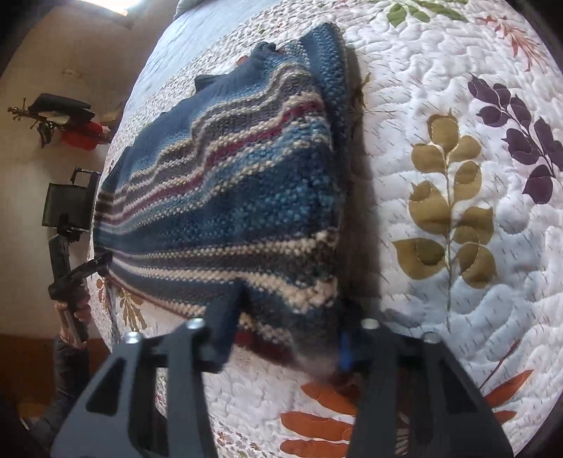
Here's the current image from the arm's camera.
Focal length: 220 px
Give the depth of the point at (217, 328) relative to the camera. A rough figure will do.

0.08 m

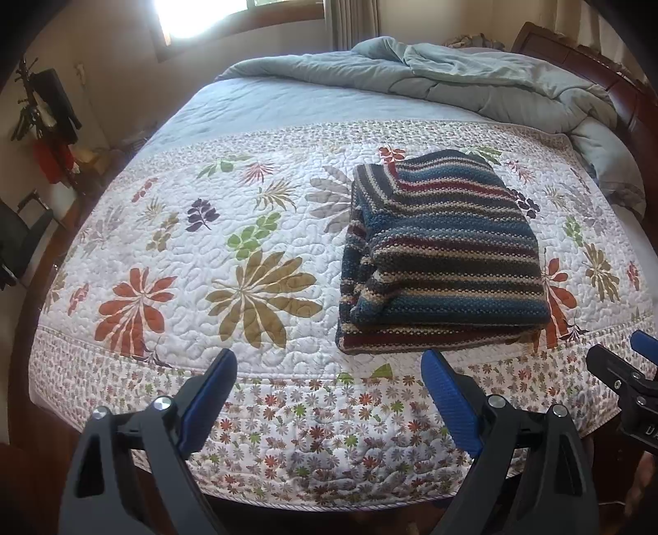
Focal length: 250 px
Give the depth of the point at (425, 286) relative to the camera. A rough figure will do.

0.24 m

